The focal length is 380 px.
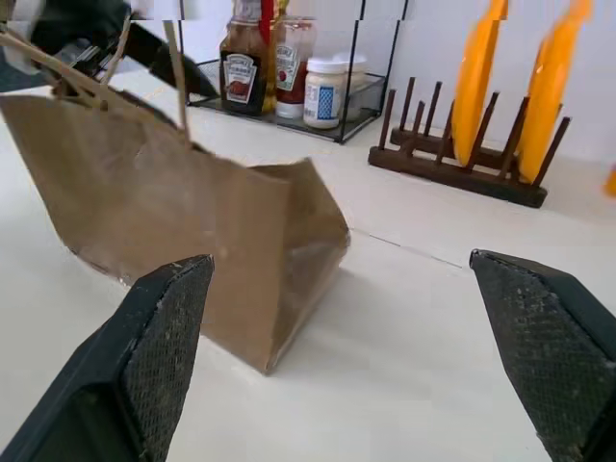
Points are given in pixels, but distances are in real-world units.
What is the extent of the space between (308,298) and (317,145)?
362mm

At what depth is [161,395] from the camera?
0.07 meters

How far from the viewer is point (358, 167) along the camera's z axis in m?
0.51

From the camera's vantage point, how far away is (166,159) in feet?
0.65

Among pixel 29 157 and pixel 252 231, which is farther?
pixel 29 157

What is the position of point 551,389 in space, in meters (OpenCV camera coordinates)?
(0.047, 0.030, 0.071)

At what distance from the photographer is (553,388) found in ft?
0.23

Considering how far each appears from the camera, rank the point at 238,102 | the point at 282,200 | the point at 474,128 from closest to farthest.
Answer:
1. the point at 282,200
2. the point at 474,128
3. the point at 238,102

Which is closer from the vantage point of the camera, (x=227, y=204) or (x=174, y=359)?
(x=174, y=359)

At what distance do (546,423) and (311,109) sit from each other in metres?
0.59

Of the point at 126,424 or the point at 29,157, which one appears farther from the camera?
the point at 29,157

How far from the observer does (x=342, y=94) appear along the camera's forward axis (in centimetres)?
61.9

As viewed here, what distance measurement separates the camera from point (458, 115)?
470 millimetres

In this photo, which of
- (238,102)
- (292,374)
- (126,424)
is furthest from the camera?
(238,102)

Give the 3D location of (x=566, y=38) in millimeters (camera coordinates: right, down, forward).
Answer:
(289, -208, 413)

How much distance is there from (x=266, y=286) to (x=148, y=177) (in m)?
0.09

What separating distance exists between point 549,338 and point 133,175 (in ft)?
0.69

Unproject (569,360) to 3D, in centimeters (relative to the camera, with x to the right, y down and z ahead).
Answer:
(4.7, 2.3, 6.6)

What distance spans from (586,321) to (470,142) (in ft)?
1.51

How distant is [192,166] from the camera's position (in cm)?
19.0

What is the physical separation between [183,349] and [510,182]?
469mm

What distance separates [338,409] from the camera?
216 mm

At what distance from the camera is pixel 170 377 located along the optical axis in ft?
0.24
